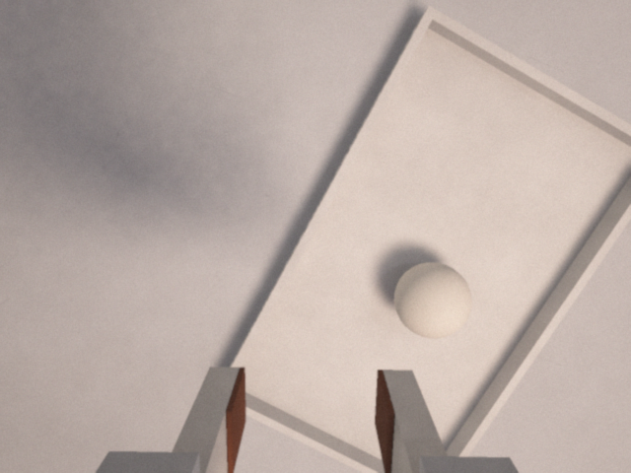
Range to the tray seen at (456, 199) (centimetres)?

26.9 centimetres

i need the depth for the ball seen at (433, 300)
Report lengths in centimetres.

23.8 centimetres

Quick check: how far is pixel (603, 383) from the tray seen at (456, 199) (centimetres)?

15.7 centimetres

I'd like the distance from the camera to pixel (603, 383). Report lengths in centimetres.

29.3 centimetres

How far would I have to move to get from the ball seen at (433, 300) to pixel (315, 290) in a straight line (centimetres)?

7.6 centimetres

